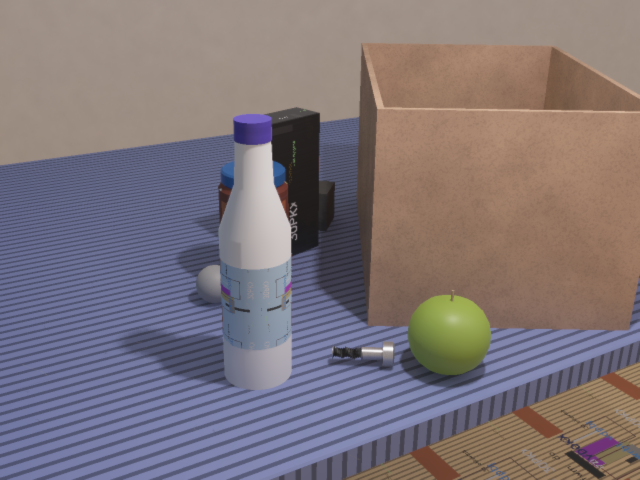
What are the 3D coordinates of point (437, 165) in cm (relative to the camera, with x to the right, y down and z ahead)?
(10.7, -6.8, 69.6)

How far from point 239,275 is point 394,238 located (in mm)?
177

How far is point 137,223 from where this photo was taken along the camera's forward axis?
1.006 meters

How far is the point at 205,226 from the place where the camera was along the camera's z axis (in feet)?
3.277

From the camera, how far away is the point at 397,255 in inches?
28.80

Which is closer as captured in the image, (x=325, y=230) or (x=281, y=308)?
(x=281, y=308)

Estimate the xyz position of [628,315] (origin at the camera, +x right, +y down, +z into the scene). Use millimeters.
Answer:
(305, 75, 754)

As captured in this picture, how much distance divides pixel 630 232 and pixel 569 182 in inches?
3.17

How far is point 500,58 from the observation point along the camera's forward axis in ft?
3.362

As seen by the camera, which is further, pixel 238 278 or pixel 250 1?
pixel 250 1

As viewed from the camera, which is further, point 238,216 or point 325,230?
point 325,230

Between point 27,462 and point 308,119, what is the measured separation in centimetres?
47.3

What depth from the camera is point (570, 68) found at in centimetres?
93.7

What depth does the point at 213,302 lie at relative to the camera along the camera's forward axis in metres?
0.793

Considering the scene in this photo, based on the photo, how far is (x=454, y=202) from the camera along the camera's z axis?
710 mm

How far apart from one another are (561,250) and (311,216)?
0.310 meters

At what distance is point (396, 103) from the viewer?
1051 millimetres
